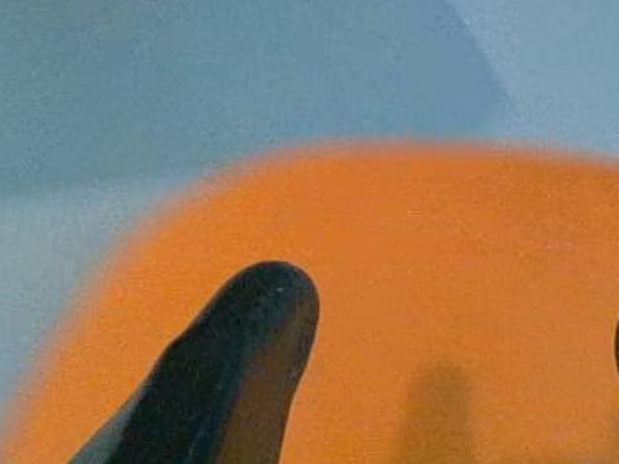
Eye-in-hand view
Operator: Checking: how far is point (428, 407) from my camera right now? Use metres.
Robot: 0.167 m.
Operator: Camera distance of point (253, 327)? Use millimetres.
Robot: 84 mm.
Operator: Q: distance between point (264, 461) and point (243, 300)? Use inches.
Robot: 0.8 in.
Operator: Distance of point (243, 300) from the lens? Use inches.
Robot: 3.6 in.
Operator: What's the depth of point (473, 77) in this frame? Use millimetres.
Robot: 318 mm.
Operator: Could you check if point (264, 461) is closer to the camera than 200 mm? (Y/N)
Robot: Y.
